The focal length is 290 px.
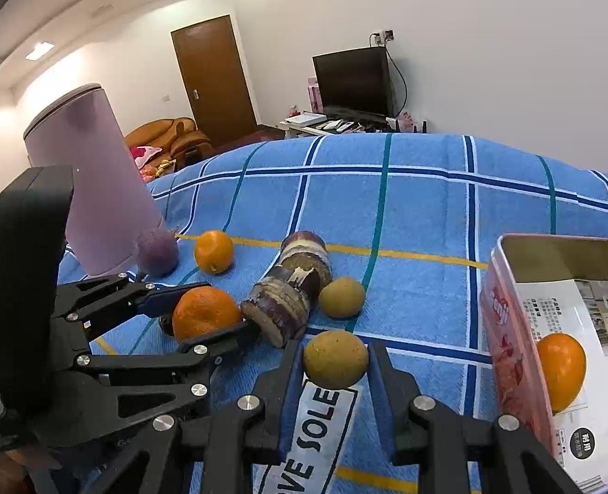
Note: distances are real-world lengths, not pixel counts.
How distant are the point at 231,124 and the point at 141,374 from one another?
4.54 meters

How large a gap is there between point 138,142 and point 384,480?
13.098 feet

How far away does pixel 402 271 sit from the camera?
20.1 centimetres

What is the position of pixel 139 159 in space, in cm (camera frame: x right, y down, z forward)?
(-196.1, -107.6, 287.5)

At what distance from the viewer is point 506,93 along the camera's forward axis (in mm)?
868

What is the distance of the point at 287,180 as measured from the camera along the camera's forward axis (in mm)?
284

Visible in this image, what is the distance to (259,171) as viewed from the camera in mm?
304

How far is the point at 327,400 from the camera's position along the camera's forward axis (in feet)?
0.45

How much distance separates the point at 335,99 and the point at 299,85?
0.93m

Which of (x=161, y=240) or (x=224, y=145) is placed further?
(x=224, y=145)

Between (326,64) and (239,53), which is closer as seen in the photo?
(326,64)

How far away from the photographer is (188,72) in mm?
3366

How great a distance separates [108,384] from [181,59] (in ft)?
14.93

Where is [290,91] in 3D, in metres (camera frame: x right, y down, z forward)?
(-0.184, -1.702, 2.787)

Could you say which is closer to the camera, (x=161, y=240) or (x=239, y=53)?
(x=161, y=240)

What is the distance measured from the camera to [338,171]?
0.26m

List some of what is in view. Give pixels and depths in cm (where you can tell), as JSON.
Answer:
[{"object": "pink tin", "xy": [510, 350], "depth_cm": 10.3}, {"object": "tall pink jug", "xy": [89, 188]}, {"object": "small yellow-brown fruit", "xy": [335, 358], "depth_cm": 10.2}]

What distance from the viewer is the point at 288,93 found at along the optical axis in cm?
285.0
